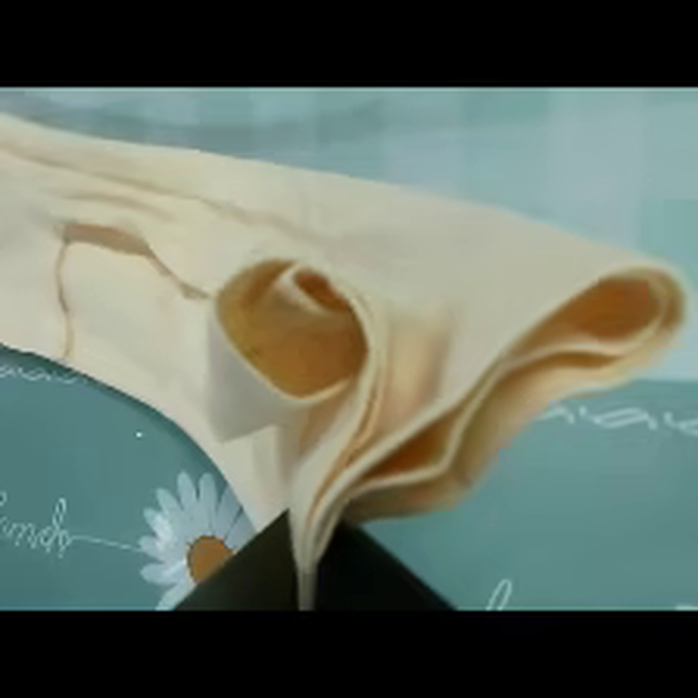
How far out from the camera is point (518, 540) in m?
0.36

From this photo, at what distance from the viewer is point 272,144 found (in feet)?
1.31

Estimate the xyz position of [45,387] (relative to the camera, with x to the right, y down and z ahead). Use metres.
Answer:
(-0.185, -0.001, 0.513)

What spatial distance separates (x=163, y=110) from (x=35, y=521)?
0.31 m

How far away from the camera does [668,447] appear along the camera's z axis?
32.2 centimetres

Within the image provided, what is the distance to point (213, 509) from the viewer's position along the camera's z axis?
0.45 m

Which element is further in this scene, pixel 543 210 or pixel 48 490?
pixel 48 490

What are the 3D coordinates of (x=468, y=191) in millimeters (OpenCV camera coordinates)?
(81, -97, 351)

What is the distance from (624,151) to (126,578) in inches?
15.55

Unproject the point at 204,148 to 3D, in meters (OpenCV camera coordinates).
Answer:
(-0.058, -0.141, 0.418)

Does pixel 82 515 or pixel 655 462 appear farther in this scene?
pixel 82 515

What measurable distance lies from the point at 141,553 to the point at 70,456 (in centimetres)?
8.9

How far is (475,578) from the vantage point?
371mm

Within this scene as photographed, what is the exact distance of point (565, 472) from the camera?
34.4 cm

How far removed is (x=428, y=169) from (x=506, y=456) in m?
0.15

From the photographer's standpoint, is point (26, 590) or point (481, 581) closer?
point (481, 581)

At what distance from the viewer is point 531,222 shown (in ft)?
1.12

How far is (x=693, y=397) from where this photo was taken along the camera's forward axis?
12.40 inches

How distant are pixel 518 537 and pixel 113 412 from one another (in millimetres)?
274

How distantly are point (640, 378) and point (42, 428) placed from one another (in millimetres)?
398

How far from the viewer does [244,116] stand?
0.40m
